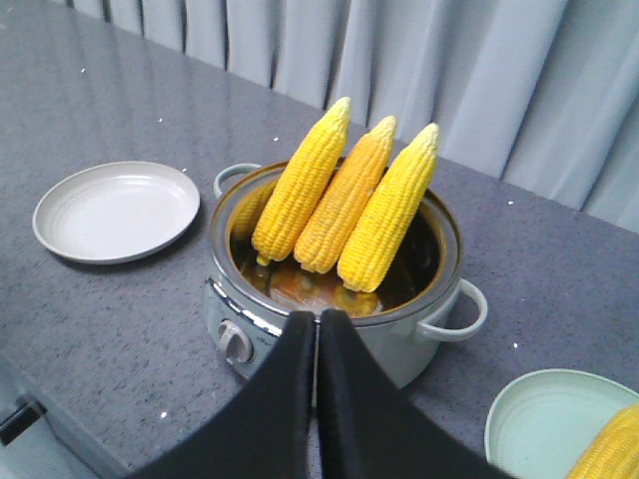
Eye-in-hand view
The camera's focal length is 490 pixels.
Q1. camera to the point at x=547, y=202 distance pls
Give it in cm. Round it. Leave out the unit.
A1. 75

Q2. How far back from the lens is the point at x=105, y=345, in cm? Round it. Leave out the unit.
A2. 51

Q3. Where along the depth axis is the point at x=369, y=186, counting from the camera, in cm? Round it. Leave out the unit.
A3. 50

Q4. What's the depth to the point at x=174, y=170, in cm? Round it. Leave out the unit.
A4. 70

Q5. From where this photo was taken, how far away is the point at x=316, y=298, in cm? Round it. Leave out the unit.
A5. 53

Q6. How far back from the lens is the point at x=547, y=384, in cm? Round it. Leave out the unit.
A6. 48

